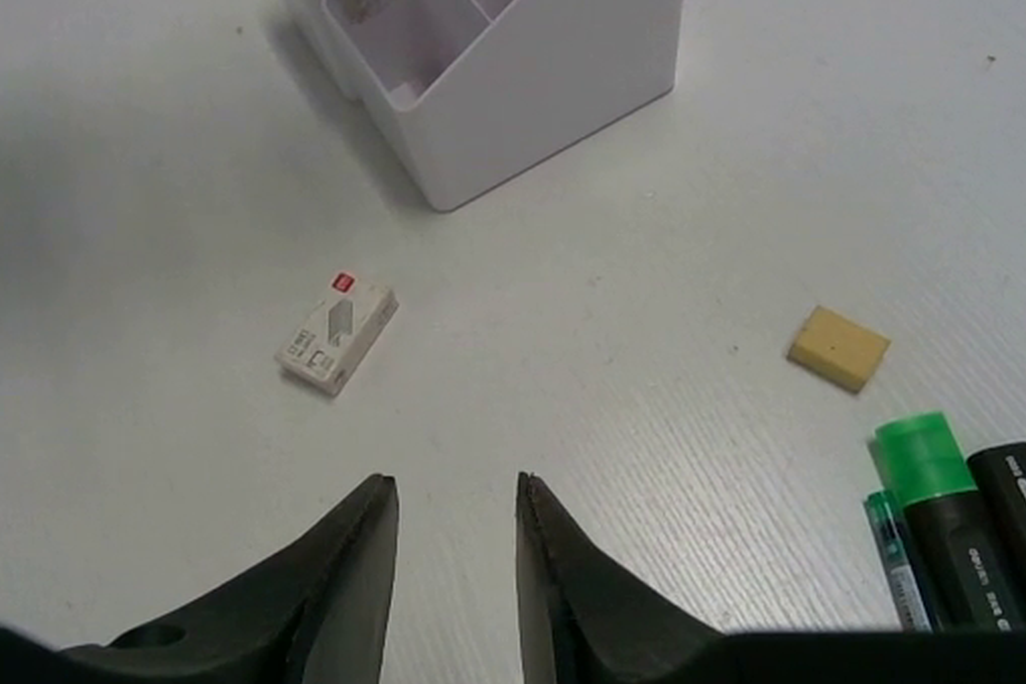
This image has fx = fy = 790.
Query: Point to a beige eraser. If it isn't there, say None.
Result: (841, 346)
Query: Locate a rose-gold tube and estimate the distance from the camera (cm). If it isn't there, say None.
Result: None
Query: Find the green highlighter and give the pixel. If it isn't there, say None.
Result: (942, 497)
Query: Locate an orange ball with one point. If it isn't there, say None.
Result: None
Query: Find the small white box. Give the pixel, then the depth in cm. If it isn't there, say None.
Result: (339, 331), 35.4 cm
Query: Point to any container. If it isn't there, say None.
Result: (539, 85)
